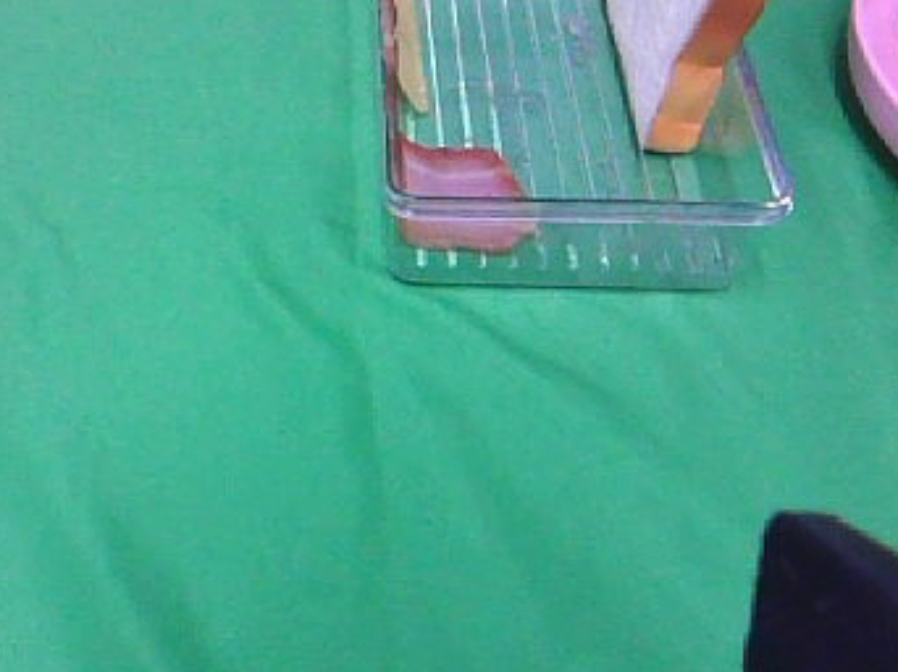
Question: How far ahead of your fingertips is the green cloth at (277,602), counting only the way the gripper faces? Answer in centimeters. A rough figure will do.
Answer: 22 centimeters

